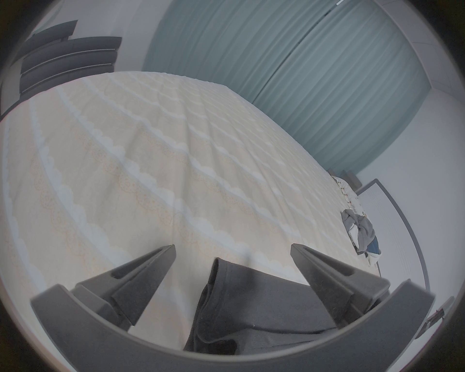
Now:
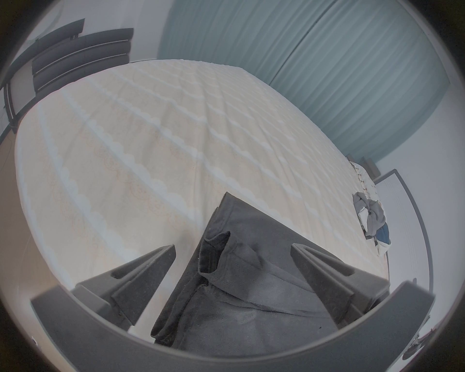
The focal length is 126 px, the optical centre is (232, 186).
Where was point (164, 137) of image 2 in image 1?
[129, 176]
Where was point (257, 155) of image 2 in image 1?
[250, 191]
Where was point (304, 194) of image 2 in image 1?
[302, 229]
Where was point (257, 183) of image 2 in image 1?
[253, 231]
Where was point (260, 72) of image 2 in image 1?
[243, 91]
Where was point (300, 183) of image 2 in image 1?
[296, 217]
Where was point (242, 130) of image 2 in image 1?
[230, 159]
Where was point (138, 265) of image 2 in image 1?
on the gripper
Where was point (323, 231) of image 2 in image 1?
hidden
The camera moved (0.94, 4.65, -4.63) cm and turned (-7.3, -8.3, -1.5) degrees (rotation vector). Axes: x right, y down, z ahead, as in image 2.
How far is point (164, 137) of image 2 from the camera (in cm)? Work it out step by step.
Match in image 1: (129, 176)
Lens distortion: too large to triangulate
Estimated depth ≈ 17.2 cm
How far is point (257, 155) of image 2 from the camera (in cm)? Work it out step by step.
Match in image 1: (250, 191)
Lens distortion: small
With the camera's turn undone = (250, 191) rotated by (7.3, 8.3, 1.5) degrees = (269, 176)
Disparity in y = 176 - 155 = 21 px
Pixels from centre = 176 - 186 = -10 px
Depth = (focal length * move down - pixels from centre * move ahead) / disparity = (126 * 4.65 - (-10) * (-4.63)) / 21 = (585.9 - 46.3) / 21 = 539.6 / 21 = 25.7 cm
